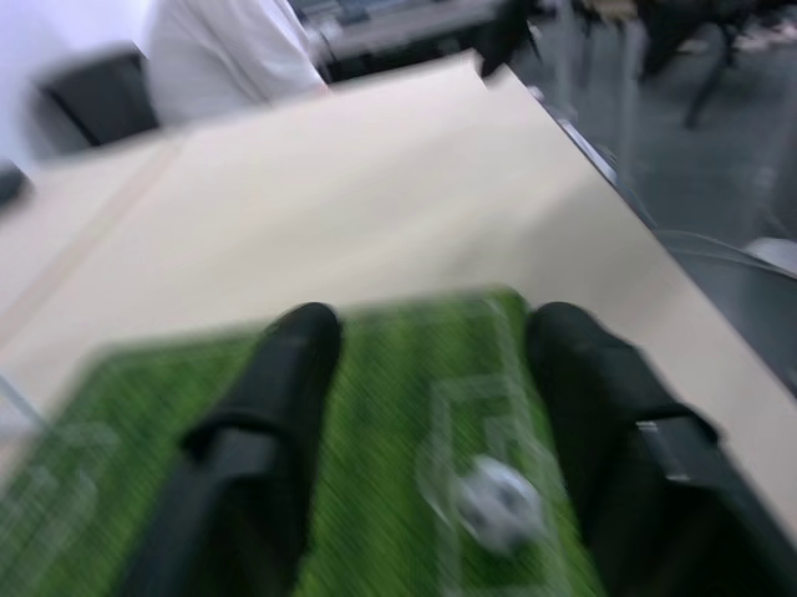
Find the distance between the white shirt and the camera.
931 mm.
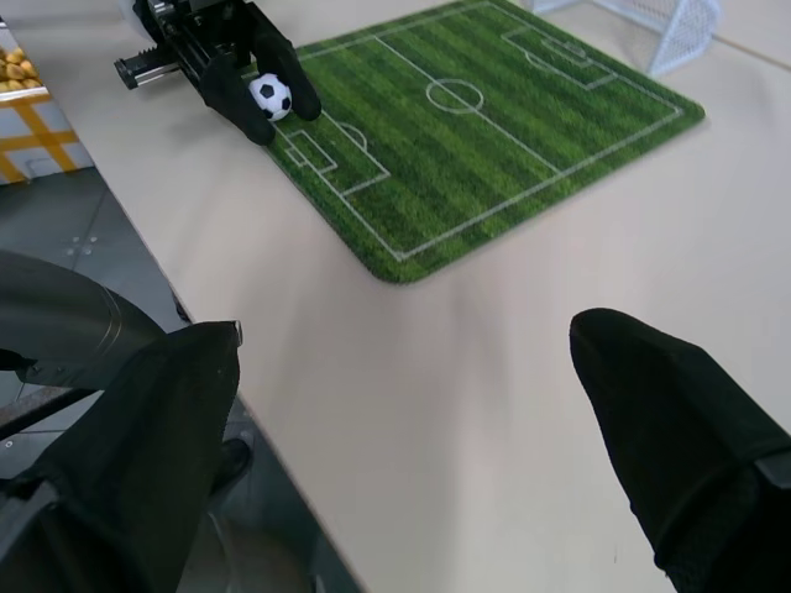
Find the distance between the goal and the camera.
320 mm.
